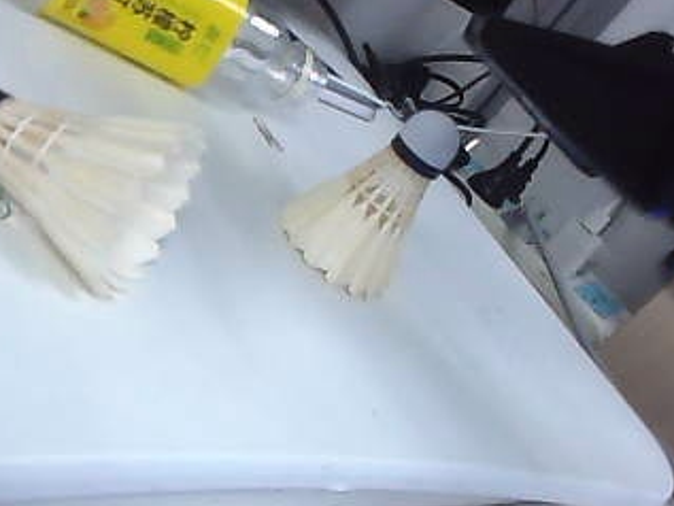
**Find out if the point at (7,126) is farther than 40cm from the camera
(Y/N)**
N

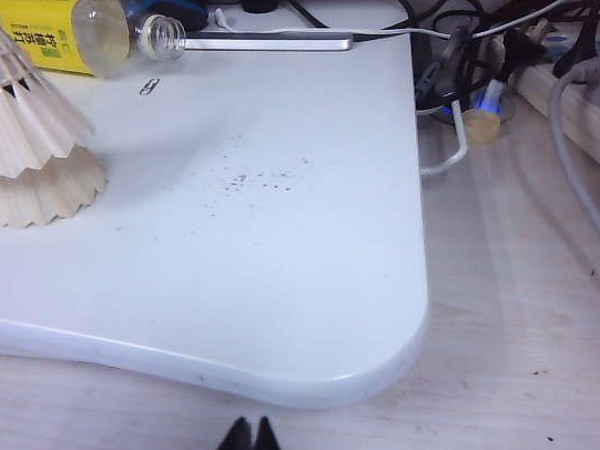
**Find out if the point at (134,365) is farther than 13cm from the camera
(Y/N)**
Y

